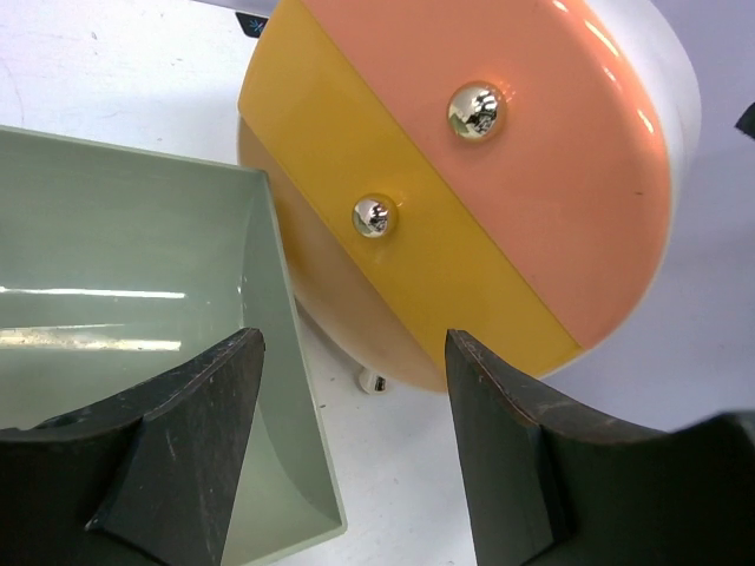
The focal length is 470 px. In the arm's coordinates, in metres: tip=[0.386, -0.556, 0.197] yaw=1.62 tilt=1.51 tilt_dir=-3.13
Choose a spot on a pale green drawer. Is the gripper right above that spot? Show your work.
Pale green drawer: pixel (143, 296)
Where the gripper would land: (202, 456)
Error right in the picture ≈ -0.057 m
Error up in the picture ≈ 0.088 m
Picture right, in the arm's axes = (cos(yaw), sin(yaw)) = (cos(1.62), sin(1.62)) = (-0.049, 0.999)
Picture up, in the arm's axes = (-sin(yaw), cos(yaw)) = (-0.999, -0.049)
Move = error right × picture right + error up × picture up = -0.057 × (-0.049, 0.999) + 0.088 × (-0.999, -0.049) = (-0.085, -0.061) m
Target = tip + move = (0.386, -0.556) + (-0.085, -0.061) = (0.301, -0.617) m
Length of the move = √((-0.085)² + (-0.061)²) = 0.105 m
Lined up (within 0.02 m)? 0.105 ≥ 0.02, so no
